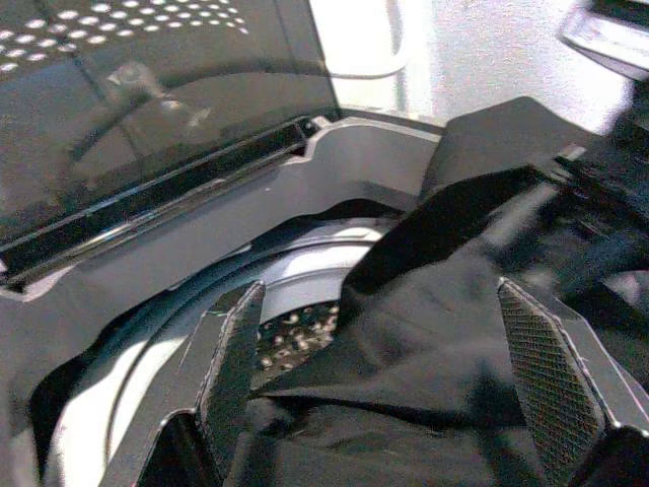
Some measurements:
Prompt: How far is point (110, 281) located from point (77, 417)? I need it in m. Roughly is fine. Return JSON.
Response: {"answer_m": 0.12}

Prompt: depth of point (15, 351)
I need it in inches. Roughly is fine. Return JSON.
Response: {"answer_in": 12}

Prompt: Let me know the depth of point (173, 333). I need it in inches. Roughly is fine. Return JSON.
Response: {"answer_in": 18}

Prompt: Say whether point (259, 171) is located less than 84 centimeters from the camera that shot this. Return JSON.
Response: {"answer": true}

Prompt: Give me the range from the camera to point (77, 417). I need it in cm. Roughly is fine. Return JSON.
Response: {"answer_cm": 35}

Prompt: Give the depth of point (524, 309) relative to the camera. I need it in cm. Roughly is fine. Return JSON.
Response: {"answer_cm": 10}

